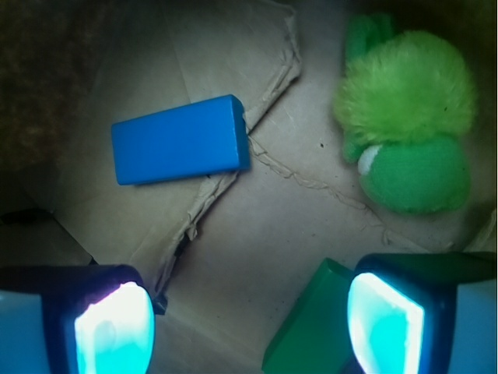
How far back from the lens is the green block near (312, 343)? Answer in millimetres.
113 millimetres
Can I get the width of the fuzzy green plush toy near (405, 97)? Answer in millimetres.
47 millimetres
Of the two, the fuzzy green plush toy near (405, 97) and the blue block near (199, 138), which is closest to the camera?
The fuzzy green plush toy
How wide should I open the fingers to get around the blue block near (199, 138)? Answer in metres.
0.031 metres
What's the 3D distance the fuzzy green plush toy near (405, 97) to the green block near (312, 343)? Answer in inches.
4.2 inches
